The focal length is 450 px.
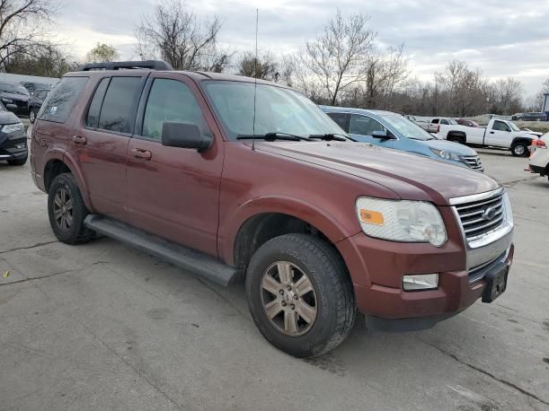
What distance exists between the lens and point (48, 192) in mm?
5090

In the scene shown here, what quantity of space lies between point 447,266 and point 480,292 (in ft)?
1.33

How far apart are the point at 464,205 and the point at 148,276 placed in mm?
2810

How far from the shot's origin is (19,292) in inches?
147

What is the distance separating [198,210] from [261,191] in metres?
0.67

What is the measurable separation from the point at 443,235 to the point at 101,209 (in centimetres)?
327

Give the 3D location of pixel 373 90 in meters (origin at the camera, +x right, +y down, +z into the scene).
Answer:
(6.81, -7.95, 31.21)

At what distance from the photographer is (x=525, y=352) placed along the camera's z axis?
3.19m

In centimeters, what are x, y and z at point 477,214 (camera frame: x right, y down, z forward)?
(125, 5, 278)

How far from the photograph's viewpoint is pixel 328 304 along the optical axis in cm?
265

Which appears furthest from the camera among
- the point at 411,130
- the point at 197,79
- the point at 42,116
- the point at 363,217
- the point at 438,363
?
the point at 411,130

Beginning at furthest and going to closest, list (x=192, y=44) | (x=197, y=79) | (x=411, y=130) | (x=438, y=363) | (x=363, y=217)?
(x=192, y=44)
(x=411, y=130)
(x=197, y=79)
(x=438, y=363)
(x=363, y=217)

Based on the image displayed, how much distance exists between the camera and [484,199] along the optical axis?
288 cm

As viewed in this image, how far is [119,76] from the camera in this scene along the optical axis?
14.3ft

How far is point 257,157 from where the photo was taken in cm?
309

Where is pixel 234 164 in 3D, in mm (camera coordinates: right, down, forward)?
(-282, -285, 3171)

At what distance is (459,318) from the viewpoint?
12.0 feet

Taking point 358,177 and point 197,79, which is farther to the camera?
point 197,79

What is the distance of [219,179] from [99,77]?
7.28 feet

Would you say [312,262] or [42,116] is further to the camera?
[42,116]

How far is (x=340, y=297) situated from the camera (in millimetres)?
2642

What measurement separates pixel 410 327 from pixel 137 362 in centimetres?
166
